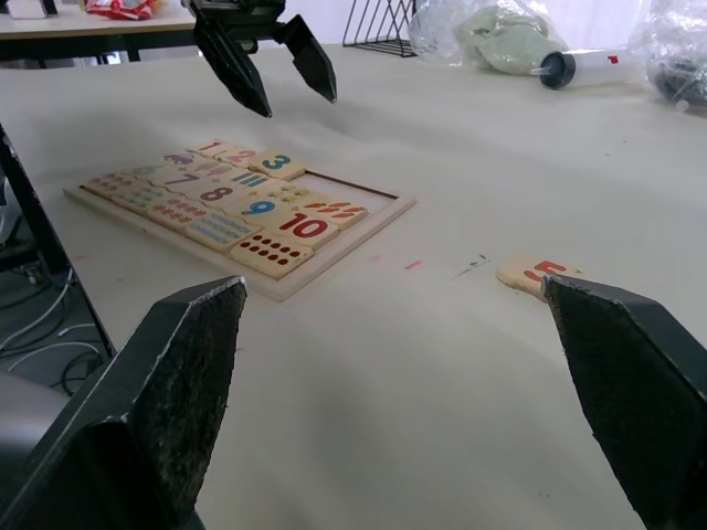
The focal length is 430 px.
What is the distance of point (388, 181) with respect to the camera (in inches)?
12.12

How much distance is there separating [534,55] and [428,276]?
541mm

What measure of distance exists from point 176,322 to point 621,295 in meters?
0.08

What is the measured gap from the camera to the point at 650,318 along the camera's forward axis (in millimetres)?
71

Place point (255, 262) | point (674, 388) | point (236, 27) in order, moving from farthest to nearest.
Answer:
1. point (236, 27)
2. point (255, 262)
3. point (674, 388)

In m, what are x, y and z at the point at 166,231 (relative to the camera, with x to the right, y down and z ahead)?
(-0.105, -0.018, 0.240)

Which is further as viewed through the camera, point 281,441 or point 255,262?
point 255,262

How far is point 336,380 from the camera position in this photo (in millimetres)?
156

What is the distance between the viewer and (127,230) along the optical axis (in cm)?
24.7

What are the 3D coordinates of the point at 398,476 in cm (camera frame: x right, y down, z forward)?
(1.3, 6.2, 12.5)

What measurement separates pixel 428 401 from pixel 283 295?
81mm

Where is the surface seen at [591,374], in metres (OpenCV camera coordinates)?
(0.046, 0.022, 0.083)

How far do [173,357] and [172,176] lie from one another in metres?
0.27

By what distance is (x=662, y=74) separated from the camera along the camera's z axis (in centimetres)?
49.9

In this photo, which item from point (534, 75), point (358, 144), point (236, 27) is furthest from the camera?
point (534, 75)

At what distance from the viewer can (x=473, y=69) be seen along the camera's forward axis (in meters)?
0.66

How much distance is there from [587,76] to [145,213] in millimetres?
552

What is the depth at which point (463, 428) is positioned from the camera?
5.48 inches

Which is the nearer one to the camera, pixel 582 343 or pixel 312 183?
pixel 582 343

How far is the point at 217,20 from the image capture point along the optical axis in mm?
308

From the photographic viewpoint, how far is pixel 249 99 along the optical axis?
0.33 meters

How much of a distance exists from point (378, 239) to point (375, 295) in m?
0.05

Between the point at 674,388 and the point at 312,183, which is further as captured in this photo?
the point at 312,183
